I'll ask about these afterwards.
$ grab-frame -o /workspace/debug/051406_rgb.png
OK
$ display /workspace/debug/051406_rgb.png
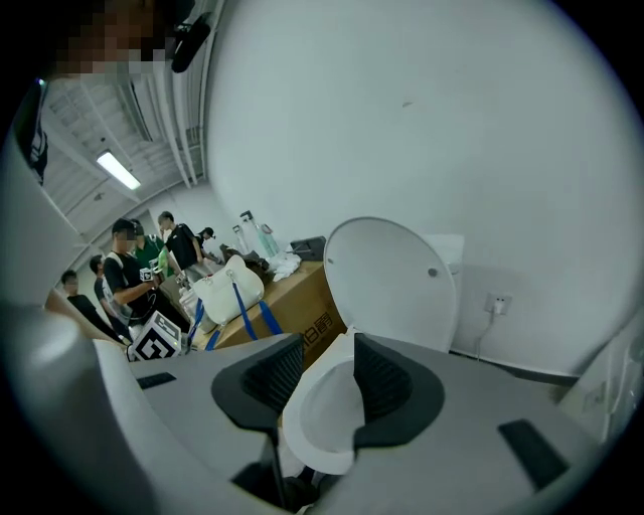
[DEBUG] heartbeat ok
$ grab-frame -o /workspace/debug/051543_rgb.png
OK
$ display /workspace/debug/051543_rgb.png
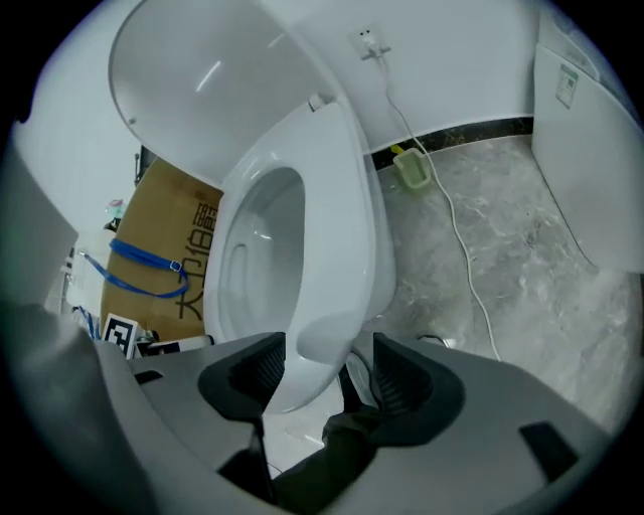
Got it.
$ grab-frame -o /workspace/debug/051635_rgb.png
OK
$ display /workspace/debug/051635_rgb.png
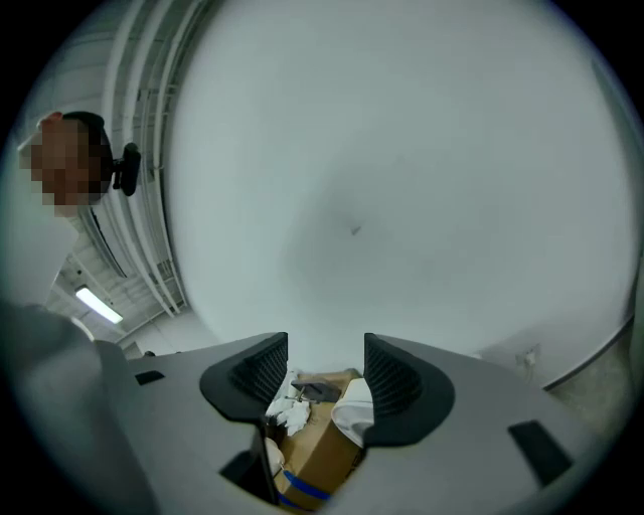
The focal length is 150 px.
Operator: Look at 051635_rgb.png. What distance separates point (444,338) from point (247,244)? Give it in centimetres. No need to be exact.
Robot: 72
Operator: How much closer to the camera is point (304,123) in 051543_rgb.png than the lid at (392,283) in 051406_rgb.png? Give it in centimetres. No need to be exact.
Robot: 14
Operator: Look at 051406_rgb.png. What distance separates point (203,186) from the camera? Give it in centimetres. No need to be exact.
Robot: 294
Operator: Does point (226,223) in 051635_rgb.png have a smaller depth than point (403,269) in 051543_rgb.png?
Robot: No.
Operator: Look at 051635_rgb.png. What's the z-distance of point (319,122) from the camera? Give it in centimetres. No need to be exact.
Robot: 27
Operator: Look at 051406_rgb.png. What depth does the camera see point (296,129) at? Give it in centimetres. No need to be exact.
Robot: 55
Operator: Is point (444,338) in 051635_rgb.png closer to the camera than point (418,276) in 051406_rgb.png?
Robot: No.
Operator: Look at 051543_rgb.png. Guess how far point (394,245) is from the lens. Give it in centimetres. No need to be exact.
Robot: 47
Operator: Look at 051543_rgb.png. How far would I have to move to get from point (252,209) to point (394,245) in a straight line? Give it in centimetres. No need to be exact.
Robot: 43
